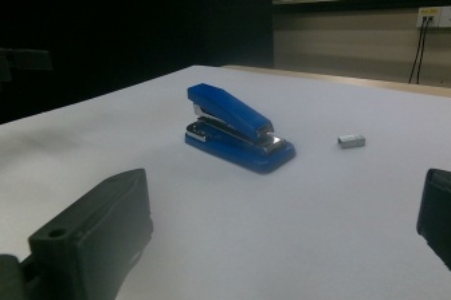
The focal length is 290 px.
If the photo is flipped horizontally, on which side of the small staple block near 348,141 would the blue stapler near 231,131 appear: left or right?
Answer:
right
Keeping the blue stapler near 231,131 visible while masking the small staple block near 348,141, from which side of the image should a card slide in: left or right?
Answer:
right
